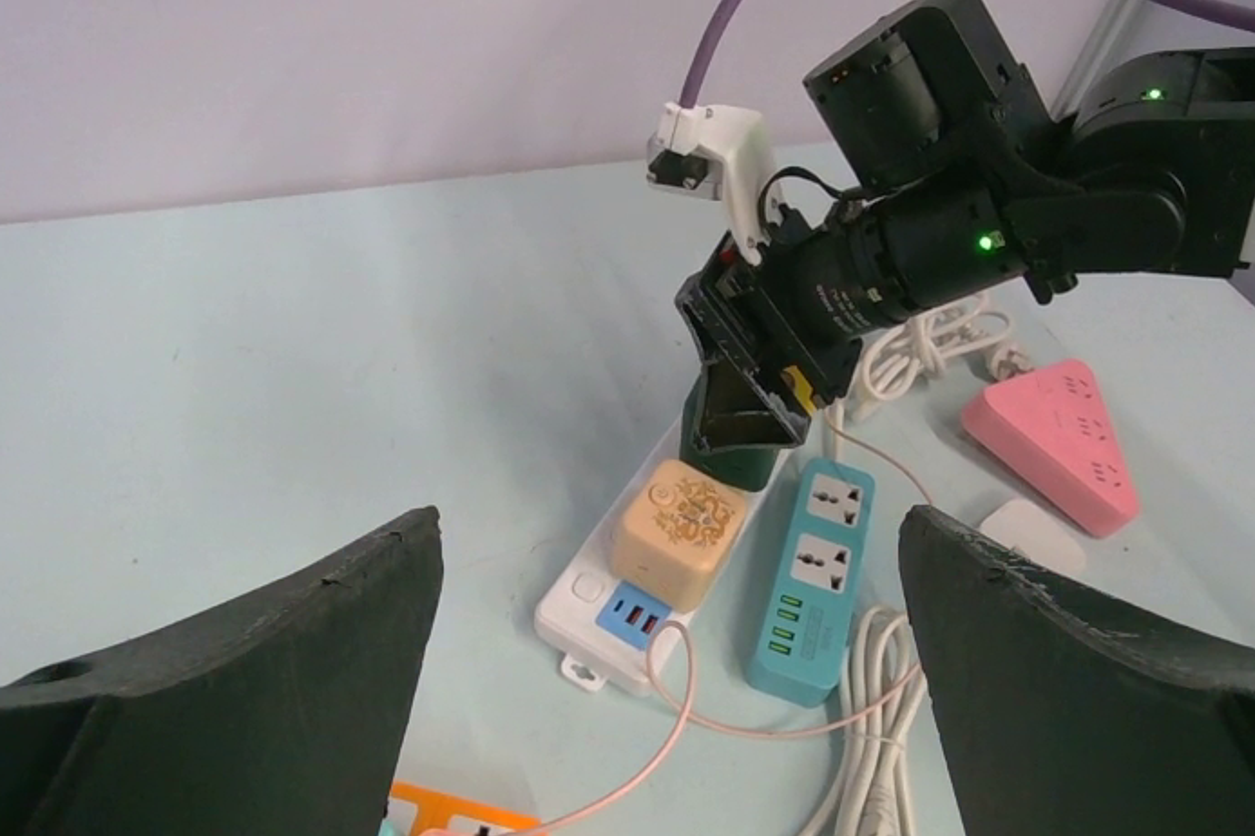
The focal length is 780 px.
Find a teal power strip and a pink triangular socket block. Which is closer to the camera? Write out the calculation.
Teal power strip: at (808, 619), depth ≈ 45.4 cm
Pink triangular socket block: at (1036, 417), depth ≈ 56.3 cm
Depths: 45.4 < 56.3
Answer: teal power strip
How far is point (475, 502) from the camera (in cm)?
50.7
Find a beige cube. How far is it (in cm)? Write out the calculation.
Pixel: (680, 525)
Endpoints: (644, 591), (707, 477)
Size in the image = √((707 - 644)² + (591 - 477)²) = 130 px
True size ≈ 7.3 cm
Distance from the camera = focal length · true size / size in the image = 780 · 7.3 / 130 = 43.8 cm
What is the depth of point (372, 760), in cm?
11.4
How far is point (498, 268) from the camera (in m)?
0.643
